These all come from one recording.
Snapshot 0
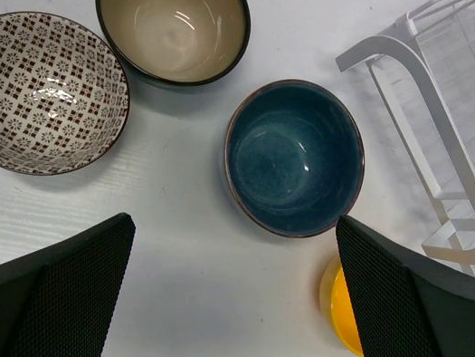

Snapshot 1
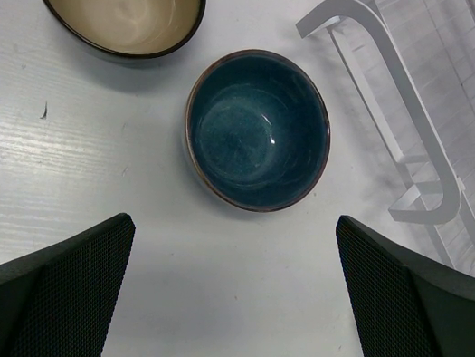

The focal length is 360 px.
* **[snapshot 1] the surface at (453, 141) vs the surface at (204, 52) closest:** surface at (204, 52)
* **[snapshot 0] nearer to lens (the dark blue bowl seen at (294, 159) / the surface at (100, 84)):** surface at (100, 84)
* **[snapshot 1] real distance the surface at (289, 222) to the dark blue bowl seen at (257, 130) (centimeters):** 10.6
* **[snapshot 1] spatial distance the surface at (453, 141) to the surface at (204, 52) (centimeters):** 38.8
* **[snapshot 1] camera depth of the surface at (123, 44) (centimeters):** 31.5
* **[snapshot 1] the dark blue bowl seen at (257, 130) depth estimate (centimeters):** 36.6
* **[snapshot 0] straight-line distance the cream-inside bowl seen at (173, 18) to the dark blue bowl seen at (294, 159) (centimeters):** 18.2
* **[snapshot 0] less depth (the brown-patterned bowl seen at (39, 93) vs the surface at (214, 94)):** brown-patterned bowl seen at (39, 93)
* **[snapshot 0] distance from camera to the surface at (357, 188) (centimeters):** 32.8
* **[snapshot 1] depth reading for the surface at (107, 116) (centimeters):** 31.5
